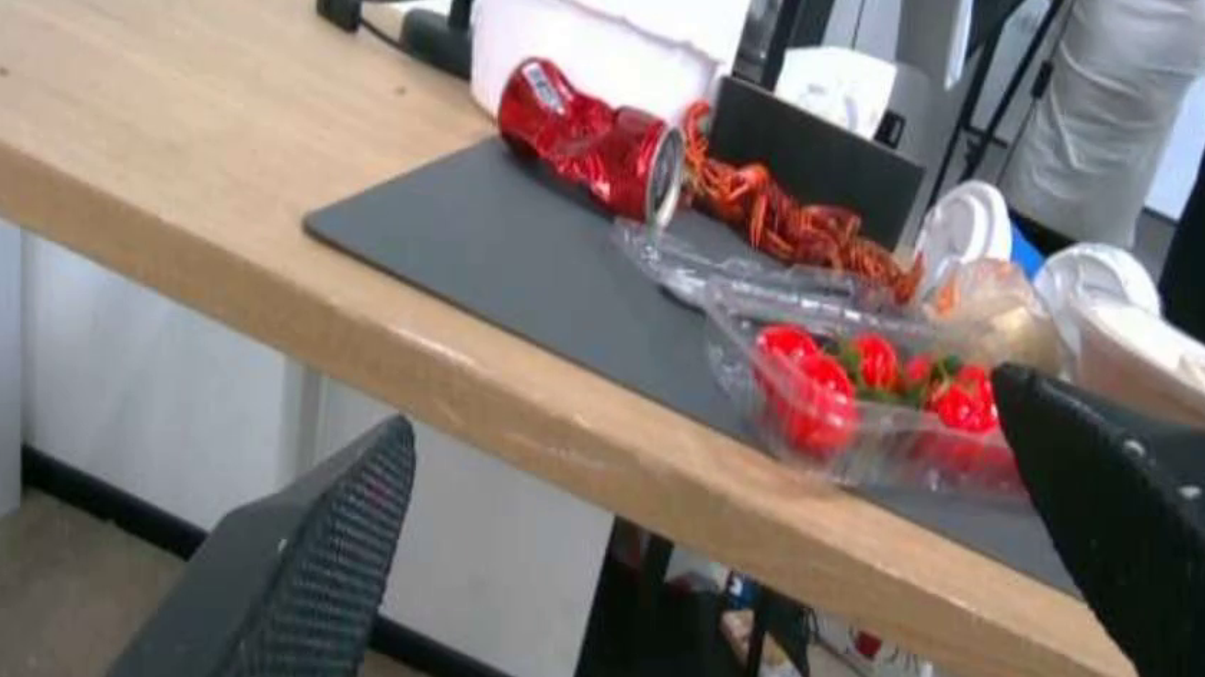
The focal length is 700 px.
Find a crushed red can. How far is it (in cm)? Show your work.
Location: (618, 152)
Edge pixels: (503, 96), (681, 189)
Apparent span = √((681 - 503)² + (189 - 96)²) = 201 px
Actual span ≈ 12.8 cm
Distance from the camera = focal length · actual span / apparent span = 700 · 12.8 / 201 = 44.6 cm
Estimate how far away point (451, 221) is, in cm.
33.4
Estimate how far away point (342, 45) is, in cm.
57.9
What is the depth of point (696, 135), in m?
0.545
